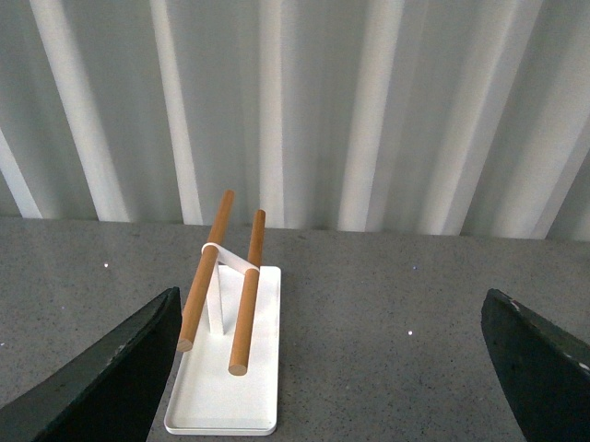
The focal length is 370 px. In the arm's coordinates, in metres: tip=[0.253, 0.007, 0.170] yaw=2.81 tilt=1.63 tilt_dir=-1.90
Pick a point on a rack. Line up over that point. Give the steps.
Rack: at (230, 367)
Spot straight below the gripper: below the picture
Gap right in the picture: about -0.054 m
Gap up in the picture: about 0.127 m
Picture right, in the arm's axes = (cos(yaw), sin(yaw)) = (cos(2.81), sin(2.81)) = (-0.946, 0.326)
Picture up, in the arm's axes = (-sin(yaw), cos(yaw)) = (-0.326, -0.946)
Move = gap right * picture right + gap up * picture up = -0.054 * (-0.946, 0.326) + 0.127 * (-0.326, -0.946) = (0.010, -0.138) m
New position = tip + move = (0.253, 0.007) + (0.010, -0.138) = (0.263, -0.131) m
Length of the move = sqrt(0.010^2 + (-0.138)^2) = 0.138 m
Lined up before moving (within 0.02 m)? 0.138 >= 0.02, so no
